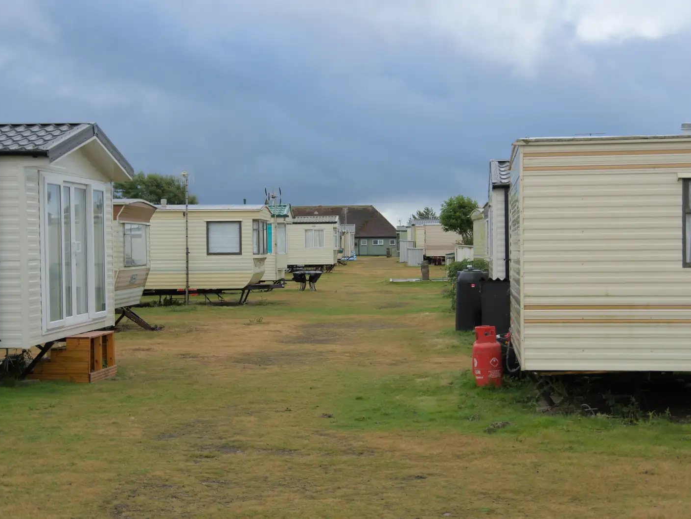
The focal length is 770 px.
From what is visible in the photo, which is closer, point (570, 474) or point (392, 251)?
point (570, 474)

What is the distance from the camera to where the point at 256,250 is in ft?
72.0

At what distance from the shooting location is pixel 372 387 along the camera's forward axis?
30.5 ft

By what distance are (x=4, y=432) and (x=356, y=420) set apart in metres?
3.21

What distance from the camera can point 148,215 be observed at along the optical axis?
1667 centimetres

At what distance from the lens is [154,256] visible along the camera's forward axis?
21280 mm

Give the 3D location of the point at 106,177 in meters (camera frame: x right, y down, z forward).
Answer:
(-3.34, -1.14, 10.83)

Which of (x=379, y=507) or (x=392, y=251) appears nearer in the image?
(x=379, y=507)

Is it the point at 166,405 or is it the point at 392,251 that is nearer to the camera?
the point at 166,405

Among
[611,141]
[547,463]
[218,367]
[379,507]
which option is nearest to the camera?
[379,507]

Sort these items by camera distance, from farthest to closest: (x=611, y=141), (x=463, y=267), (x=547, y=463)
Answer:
1. (x=463, y=267)
2. (x=611, y=141)
3. (x=547, y=463)

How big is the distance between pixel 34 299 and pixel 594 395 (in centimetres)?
619

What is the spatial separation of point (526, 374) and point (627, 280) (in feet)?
6.69

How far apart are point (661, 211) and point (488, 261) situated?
11824 mm

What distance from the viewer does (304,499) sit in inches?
203

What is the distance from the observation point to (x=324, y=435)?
6.95 meters

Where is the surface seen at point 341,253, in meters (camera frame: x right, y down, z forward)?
(-0.27, -0.47, 56.99)

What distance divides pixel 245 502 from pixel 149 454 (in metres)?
1.52

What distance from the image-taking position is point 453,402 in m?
8.24

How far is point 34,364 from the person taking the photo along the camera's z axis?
31.4 ft

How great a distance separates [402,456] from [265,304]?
15.9 m

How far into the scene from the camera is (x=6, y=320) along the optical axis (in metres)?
8.65

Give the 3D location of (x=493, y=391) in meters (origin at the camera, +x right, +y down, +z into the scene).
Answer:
(1.63, 1.46, 8.48)
